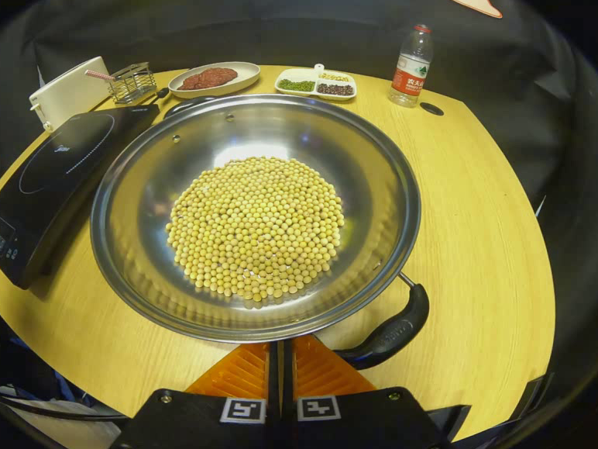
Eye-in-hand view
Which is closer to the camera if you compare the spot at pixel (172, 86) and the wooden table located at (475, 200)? The wooden table located at (475, 200)
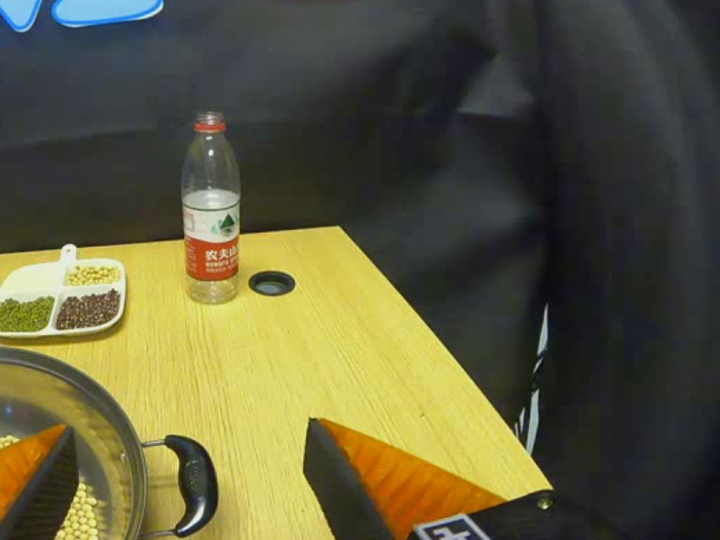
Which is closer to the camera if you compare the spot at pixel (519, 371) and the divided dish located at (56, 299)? The divided dish located at (56, 299)
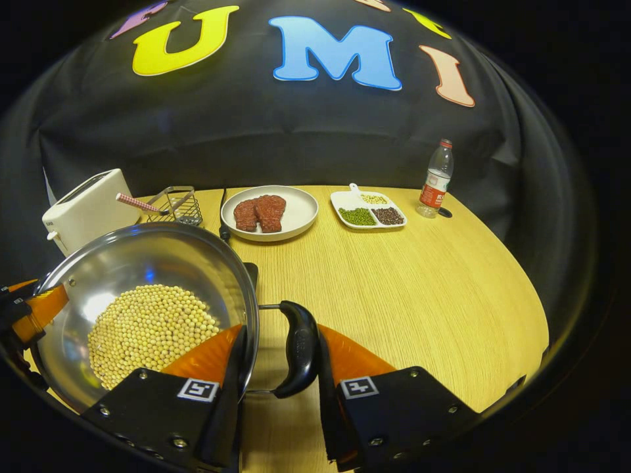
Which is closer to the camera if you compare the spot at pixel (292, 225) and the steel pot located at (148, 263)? The steel pot located at (148, 263)
